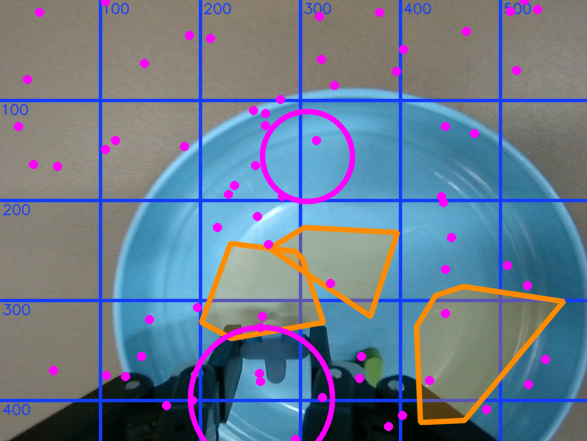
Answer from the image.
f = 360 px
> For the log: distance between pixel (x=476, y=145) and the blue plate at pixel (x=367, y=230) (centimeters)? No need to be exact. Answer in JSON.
{"value_cm": 6}
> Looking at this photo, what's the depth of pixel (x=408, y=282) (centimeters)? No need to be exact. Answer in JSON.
{"value_cm": 16}
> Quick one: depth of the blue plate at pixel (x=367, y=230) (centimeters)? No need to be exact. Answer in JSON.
{"value_cm": 16}
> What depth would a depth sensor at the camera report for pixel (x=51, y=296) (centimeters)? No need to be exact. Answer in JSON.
{"value_cm": 18}
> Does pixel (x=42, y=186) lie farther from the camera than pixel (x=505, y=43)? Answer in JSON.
{"value": true}
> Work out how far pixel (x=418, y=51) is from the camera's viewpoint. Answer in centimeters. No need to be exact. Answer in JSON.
{"value_cm": 15}
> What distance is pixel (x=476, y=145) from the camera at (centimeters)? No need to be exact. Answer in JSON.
{"value_cm": 14}
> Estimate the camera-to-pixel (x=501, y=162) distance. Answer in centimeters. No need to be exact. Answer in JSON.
{"value_cm": 13}
